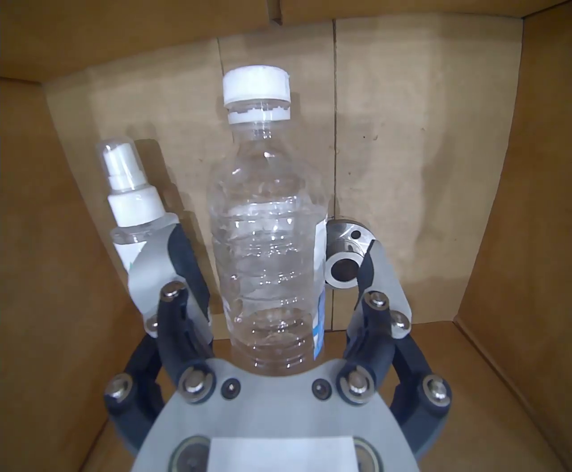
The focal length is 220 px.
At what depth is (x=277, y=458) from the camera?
0.046m

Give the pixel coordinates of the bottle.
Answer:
(269, 200)
